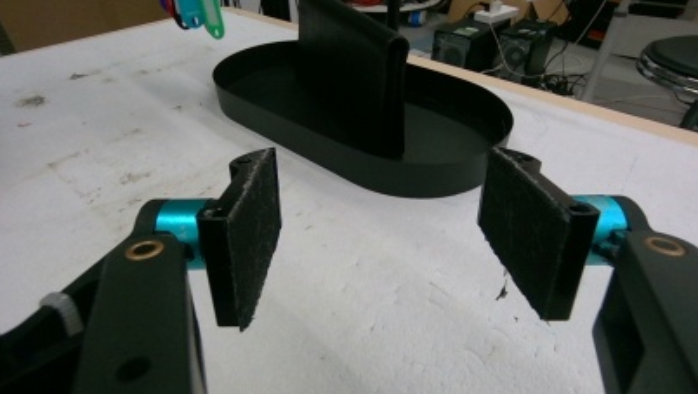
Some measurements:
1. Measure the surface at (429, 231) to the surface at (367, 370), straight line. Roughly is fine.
10 centimetres
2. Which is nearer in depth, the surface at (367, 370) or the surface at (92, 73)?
the surface at (367, 370)
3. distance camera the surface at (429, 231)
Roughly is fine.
24 centimetres
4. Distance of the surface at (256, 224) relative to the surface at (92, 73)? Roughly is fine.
48 centimetres
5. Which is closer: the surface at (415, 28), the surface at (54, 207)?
the surface at (54, 207)
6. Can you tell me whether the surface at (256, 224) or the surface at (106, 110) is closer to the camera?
the surface at (256, 224)
